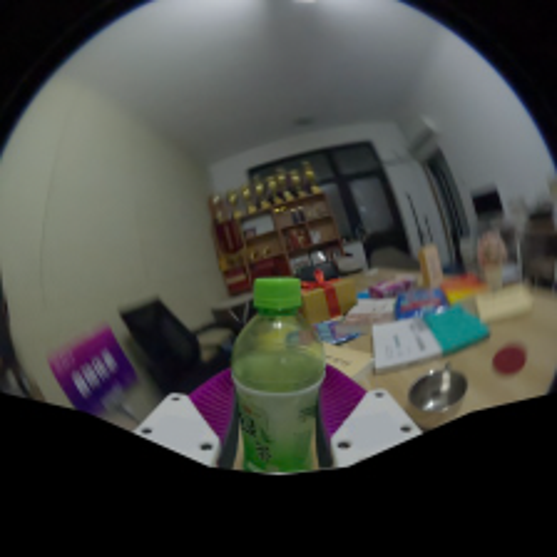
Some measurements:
Checking the dark chair at (170,341) against point (162,232), the one with less depth is the dark chair at (170,341).
Checking point (162,205) against point (277,197), the one with less depth is point (162,205).
Checking point (177,160) against point (289,130), the one with less depth is point (177,160).
